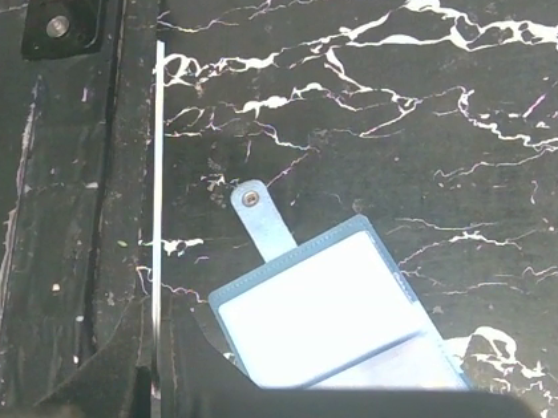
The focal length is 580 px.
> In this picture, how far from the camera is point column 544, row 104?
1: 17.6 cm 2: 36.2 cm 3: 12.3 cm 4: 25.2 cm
2
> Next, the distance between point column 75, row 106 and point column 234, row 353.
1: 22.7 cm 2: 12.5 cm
1
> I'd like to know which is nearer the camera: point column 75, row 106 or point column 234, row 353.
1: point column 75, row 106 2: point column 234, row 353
2
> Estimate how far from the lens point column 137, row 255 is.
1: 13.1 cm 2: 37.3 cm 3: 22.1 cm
2
